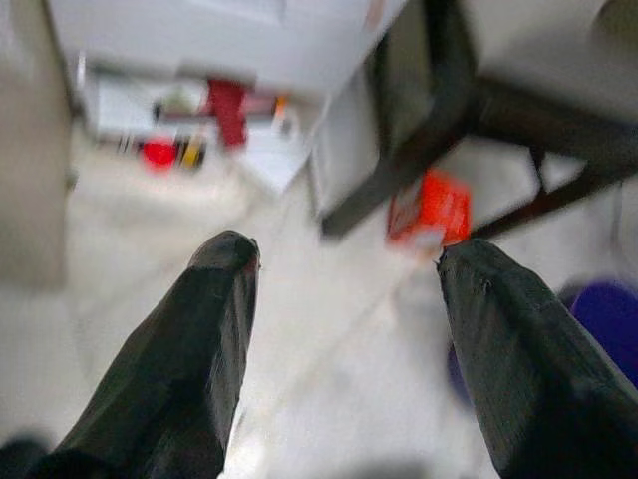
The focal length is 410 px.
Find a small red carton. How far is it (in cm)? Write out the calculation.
Pixel: (429, 217)
Endpoints: (390, 209), (470, 209)
Size in the image = 470 - 390 = 80 px
Actual size ≈ 15.6 cm
Depth = focal length × actual size / size in the image = 410 × 15.6 / 80 = 80.0 cm
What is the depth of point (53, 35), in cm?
52.5
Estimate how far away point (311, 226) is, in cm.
79.0
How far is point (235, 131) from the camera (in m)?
0.717
